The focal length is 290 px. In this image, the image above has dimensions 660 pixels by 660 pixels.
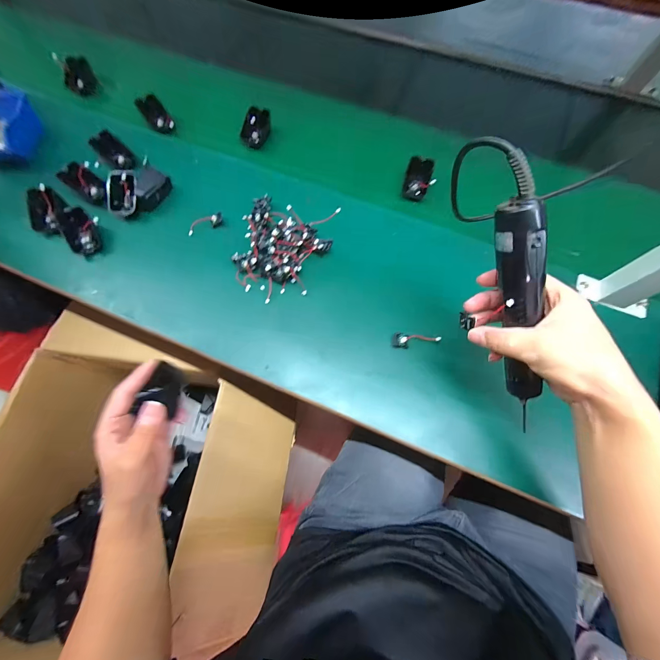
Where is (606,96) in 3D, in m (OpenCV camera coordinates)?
(0.604, -0.509, 0.639)

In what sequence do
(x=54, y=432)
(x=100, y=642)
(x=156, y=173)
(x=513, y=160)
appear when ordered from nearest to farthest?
(x=513, y=160), (x=100, y=642), (x=156, y=173), (x=54, y=432)

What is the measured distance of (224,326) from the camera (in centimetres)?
43.0

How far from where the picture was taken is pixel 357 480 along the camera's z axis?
18.20 inches

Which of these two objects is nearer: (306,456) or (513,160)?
(513,160)

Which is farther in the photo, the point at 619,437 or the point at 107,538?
the point at 107,538

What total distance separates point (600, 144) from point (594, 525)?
866mm

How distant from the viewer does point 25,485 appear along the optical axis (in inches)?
20.29

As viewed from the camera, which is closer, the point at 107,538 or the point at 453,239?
the point at 107,538

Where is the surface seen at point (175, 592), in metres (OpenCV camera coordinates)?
(-0.221, 0.375, 0.418)

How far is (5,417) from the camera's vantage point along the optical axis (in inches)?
19.19

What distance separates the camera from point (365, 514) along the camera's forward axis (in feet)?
1.44

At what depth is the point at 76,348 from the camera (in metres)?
0.58

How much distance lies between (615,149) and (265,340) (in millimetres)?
935

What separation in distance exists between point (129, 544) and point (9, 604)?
47.6 cm

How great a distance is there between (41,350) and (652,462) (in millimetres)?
827

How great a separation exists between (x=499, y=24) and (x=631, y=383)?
0.97 m

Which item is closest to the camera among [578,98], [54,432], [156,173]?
[156,173]

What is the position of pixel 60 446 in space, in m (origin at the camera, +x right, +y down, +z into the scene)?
(-0.523, 0.225, 0.567)

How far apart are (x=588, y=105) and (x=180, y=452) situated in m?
1.27

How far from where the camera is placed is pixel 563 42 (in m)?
0.68

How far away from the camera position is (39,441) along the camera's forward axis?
1.754 ft

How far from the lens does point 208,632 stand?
0.43 m
